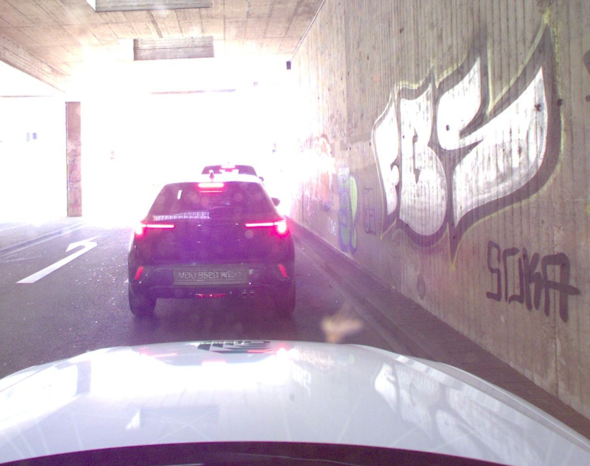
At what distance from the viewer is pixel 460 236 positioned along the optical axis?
164 inches

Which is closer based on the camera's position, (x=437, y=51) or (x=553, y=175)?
(x=553, y=175)

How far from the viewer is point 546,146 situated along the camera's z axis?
308 cm

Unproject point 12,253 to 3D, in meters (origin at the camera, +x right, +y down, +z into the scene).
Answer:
(-5.58, 0.41, 8.12)

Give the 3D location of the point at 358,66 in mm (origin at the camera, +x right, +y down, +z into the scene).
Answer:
(926, -2512, 6708)

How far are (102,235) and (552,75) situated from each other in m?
10.3

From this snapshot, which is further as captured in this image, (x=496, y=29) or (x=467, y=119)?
(x=467, y=119)

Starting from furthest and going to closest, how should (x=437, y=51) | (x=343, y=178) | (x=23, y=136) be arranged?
1. (x=23, y=136)
2. (x=343, y=178)
3. (x=437, y=51)

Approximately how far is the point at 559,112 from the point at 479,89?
2.95 feet

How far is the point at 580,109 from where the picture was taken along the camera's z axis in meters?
2.79

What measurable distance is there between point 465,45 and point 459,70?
226mm

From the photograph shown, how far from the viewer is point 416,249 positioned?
17.0ft

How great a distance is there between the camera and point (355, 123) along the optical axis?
7078mm

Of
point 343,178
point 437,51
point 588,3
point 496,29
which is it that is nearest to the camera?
point 588,3

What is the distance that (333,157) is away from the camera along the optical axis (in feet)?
28.0

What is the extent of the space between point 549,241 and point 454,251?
4.11ft

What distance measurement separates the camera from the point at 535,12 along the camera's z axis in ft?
9.94

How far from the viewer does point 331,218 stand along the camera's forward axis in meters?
8.99

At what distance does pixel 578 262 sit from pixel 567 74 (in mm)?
1097

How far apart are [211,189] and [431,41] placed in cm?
271

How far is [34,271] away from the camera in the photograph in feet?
21.9

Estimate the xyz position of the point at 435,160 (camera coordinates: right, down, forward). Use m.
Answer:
(1.33, -0.73, 4.57)

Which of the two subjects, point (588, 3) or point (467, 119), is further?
point (467, 119)
